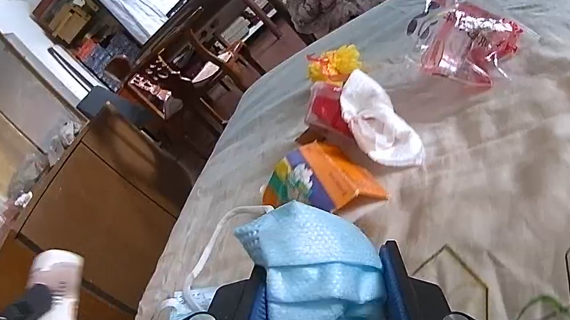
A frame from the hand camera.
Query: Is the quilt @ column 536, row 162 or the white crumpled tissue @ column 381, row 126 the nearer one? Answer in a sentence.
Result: Of the quilt @ column 536, row 162 and the white crumpled tissue @ column 381, row 126, the shallower in depth is the quilt.
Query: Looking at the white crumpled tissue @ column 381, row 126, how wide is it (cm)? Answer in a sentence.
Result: A gripper closing on the white crumpled tissue @ column 381, row 126 needs an opening of about 3 centimetres.
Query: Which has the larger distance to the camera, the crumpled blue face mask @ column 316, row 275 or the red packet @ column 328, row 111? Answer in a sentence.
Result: In terms of distance to the camera, between the crumpled blue face mask @ column 316, row 275 and the red packet @ column 328, row 111 the larger belongs to the red packet.
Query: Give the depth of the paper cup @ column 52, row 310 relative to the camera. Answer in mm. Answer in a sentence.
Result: Seen from the camera, the paper cup @ column 52, row 310 lies at a depth of 154 millimetres.
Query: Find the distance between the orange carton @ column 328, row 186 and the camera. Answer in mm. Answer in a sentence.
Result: The camera is separated from the orange carton @ column 328, row 186 by 206 millimetres.
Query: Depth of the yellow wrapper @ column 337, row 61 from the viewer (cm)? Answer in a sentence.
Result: Seen from the camera, the yellow wrapper @ column 337, row 61 lies at a depth of 34 centimetres.
